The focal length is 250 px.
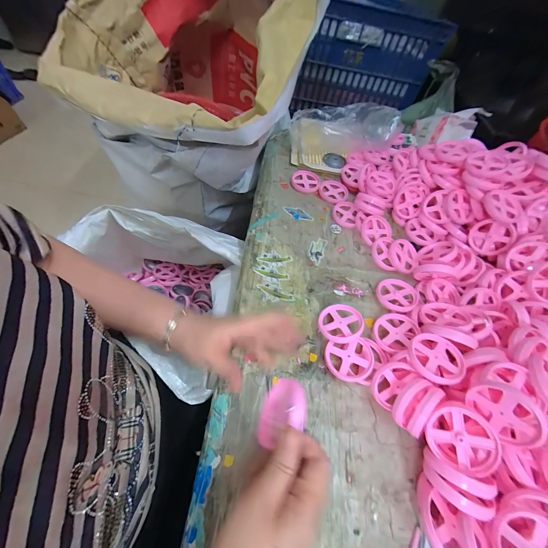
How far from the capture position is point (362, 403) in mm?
329

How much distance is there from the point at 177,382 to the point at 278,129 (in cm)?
64.8

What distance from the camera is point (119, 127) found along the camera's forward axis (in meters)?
0.541

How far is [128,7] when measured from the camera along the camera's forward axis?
641 mm

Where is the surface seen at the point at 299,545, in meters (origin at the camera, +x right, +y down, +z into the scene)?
(0.017, 0.176, 0.160)

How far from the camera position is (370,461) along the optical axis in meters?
0.296

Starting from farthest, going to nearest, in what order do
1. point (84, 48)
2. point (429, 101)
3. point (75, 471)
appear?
point (429, 101) → point (84, 48) → point (75, 471)

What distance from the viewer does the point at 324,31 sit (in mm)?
950

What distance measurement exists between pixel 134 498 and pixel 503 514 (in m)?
0.357

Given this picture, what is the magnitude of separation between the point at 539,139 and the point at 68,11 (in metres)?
1.175

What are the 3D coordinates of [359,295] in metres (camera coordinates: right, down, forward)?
(0.146, 0.037, 0.421)

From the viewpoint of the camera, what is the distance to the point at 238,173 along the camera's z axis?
0.506 meters

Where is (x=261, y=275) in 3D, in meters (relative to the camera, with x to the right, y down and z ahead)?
(-0.022, 0.003, 0.421)

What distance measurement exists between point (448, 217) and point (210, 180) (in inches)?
19.53

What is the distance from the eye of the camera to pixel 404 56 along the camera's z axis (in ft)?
3.218

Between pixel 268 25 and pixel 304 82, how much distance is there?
2.241 feet

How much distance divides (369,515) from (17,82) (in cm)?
298.6

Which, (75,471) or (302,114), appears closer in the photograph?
(75,471)

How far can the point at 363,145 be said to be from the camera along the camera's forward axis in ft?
2.010

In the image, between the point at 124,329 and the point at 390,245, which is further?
the point at 390,245

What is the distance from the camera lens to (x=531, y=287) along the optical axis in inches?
15.14

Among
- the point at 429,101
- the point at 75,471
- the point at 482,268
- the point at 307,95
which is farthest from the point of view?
the point at 307,95

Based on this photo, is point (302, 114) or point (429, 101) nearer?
point (302, 114)
